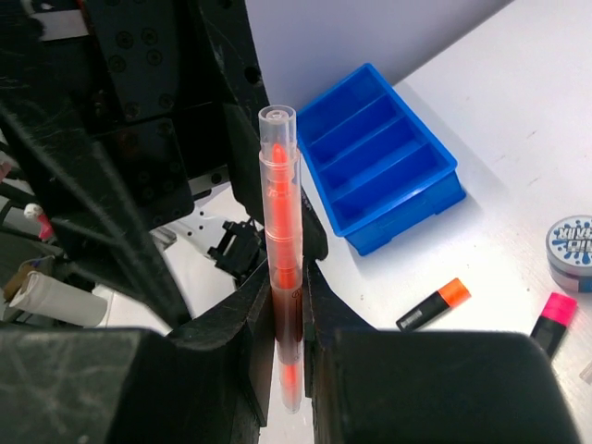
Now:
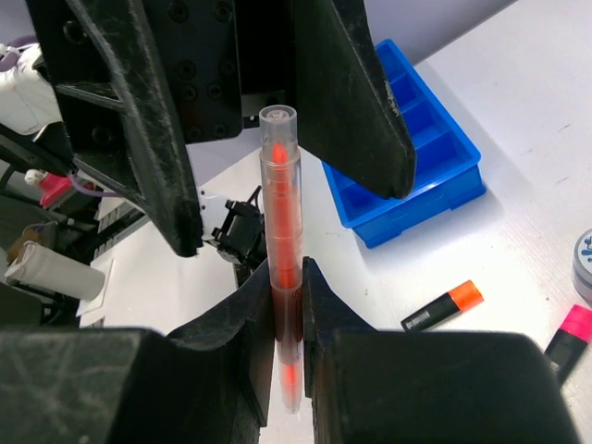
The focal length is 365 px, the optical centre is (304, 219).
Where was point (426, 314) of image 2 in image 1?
[419, 312]
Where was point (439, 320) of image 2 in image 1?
[431, 317]
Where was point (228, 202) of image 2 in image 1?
[225, 222]
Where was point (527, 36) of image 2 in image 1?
[493, 54]
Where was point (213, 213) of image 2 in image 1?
[210, 233]
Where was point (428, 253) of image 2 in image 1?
[417, 257]
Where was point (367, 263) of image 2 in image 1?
[361, 269]
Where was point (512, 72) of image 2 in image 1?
[483, 87]
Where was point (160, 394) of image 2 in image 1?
on the gripper
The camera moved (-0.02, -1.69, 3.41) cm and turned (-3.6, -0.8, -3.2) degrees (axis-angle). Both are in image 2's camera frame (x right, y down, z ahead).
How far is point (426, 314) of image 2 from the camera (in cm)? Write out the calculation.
Same point in image 1: (419, 312)
Lens distortion: small
Corrected for the turn = (419, 312) rotated by (3.6, 0.8, 3.2) degrees = (418, 295)
Shift in y = 295 - 314 = -19 px
Pixels from centre = 295 - 219 = 76 px
Depth = (focal length * move down - pixels from centre * move ahead) / shift = (365 * (-1.69) - 76 * 3.41) / (-19) = (-616.85 - 259.16) / (-19) = -876.01 / (-19) = 46.1 cm
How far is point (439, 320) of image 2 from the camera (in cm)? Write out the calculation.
Same point in image 1: (431, 317)
Lens distortion: small
Corrected for the turn = (431, 317) rotated by (3.6, 0.8, 3.2) degrees = (430, 300)
Shift in y = 300 - 320 = -20 px
Pixels from centre = 300 - 219 = 81 px
Depth = (focal length * move down - pixels from centre * move ahead) / shift = (365 * (-1.69) - 81 * 3.41) / (-20) = (-616.85 - 276.21) / (-20) = -893.06 / (-20) = 44.7 cm
